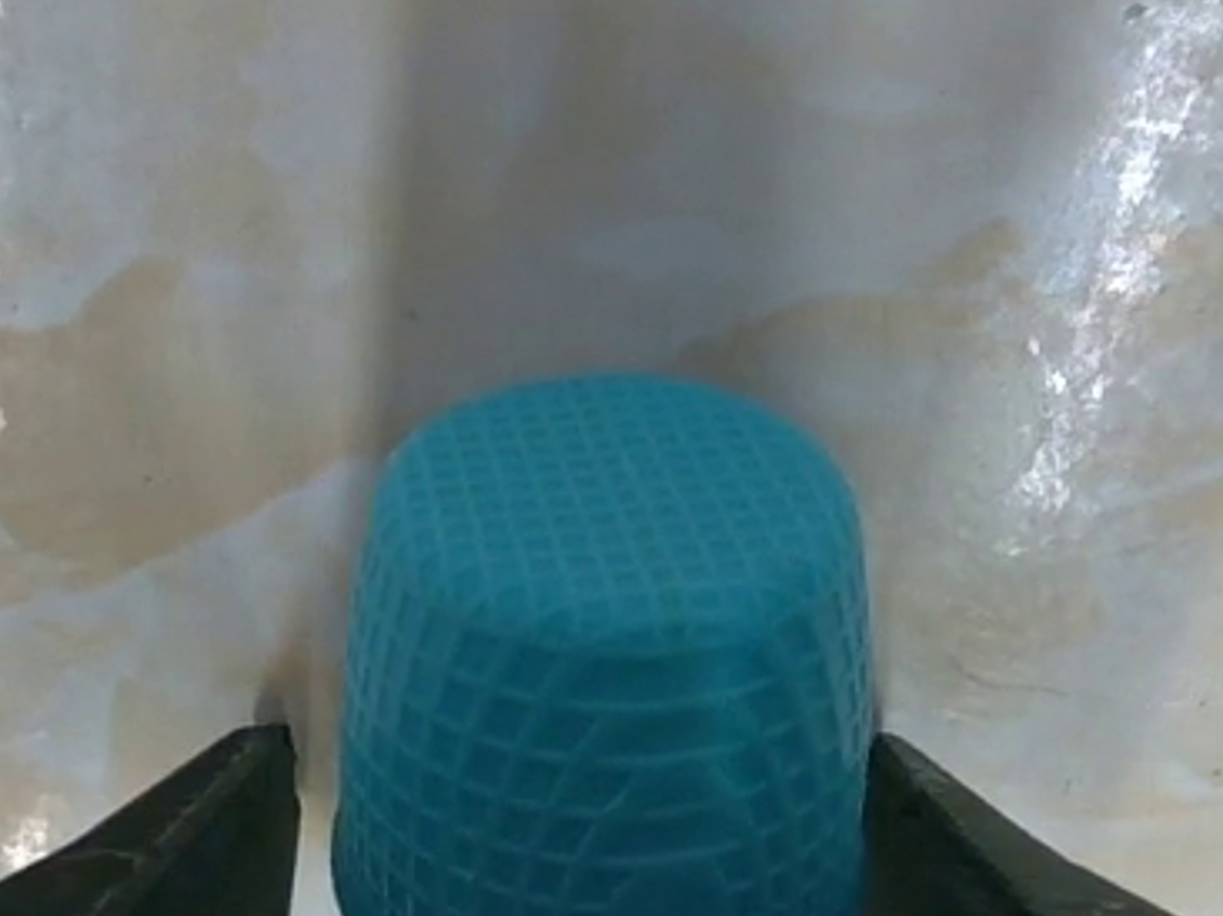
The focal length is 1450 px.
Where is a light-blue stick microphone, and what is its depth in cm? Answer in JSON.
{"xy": [609, 620], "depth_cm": 10.1}
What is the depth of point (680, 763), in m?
0.103
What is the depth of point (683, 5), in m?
0.111
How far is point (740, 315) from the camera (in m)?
0.124
